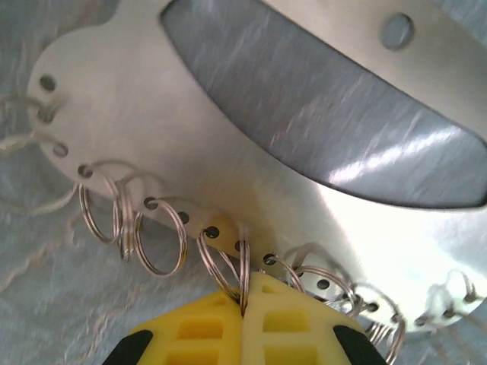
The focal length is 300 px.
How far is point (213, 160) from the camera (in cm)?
8.6
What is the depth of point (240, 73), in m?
0.08
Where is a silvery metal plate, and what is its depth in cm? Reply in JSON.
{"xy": [134, 110], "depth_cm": 8.1}
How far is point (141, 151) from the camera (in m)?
0.09
